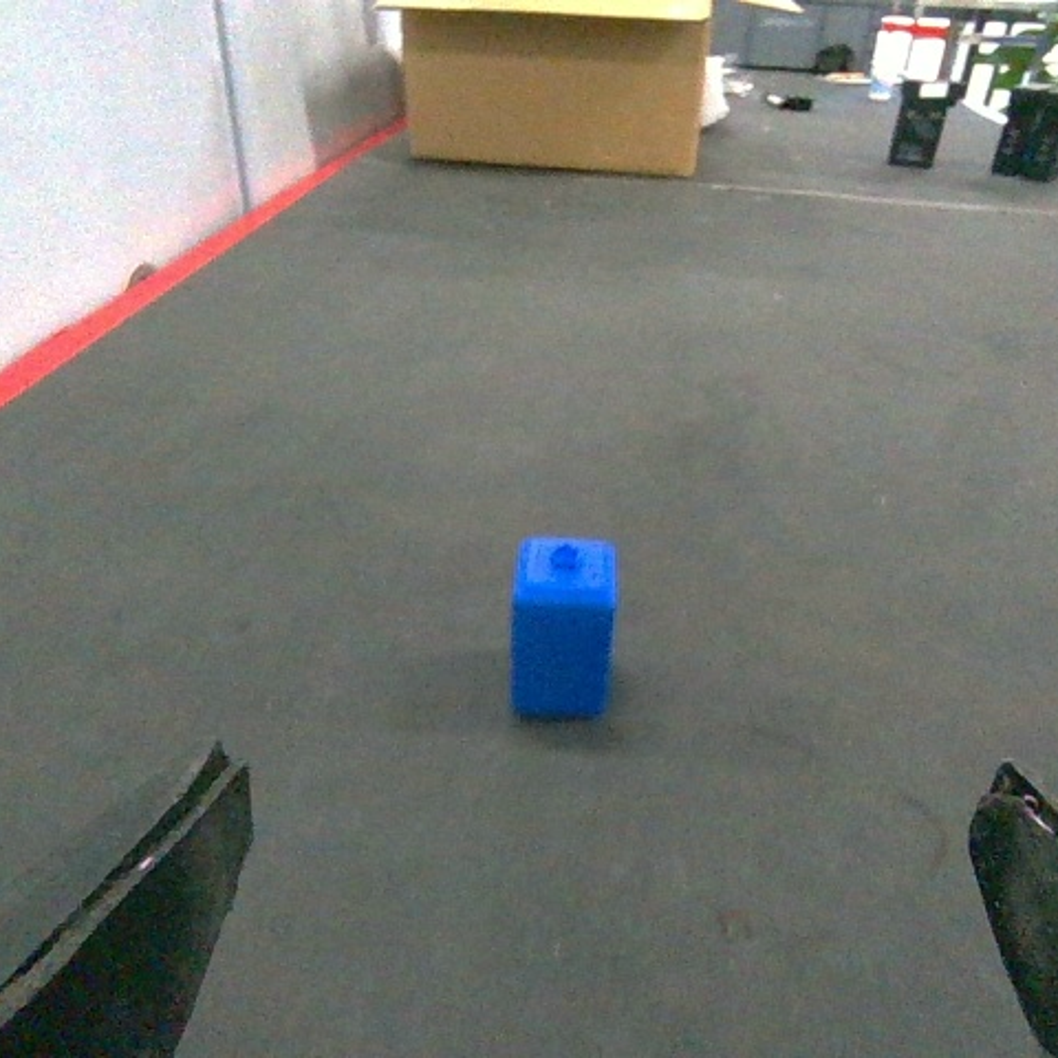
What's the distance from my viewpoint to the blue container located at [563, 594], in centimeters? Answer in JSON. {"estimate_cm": 38.2}
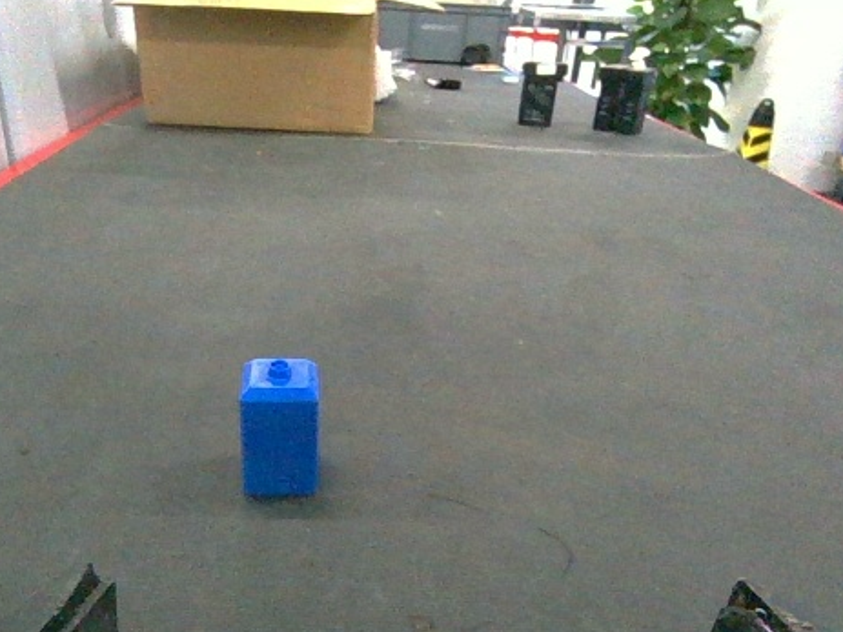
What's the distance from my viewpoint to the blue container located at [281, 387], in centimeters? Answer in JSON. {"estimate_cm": 41.7}
